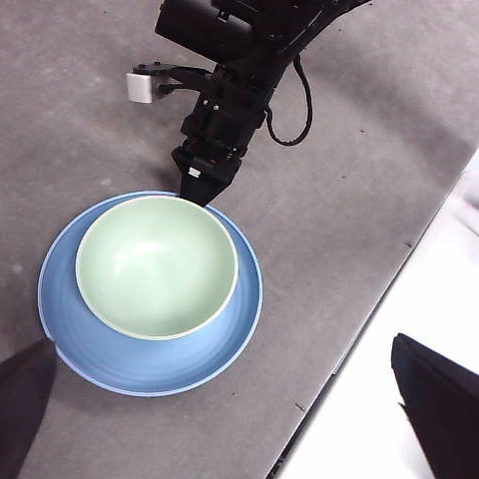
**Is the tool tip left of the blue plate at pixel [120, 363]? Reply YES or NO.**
NO

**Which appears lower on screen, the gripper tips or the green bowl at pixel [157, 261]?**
The gripper tips.

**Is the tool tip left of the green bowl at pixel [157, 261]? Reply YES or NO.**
NO

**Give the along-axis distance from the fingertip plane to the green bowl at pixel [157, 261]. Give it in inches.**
About 11.3 in.

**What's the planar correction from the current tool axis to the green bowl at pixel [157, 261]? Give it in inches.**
Left 2.6 in, then down 3.9 in.

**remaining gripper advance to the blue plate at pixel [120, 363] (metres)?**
Approx. 0.208 m.

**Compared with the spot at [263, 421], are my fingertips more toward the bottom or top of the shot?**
Top.

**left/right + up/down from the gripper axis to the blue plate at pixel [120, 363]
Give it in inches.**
Left 3.5 in, then down 6.1 in.

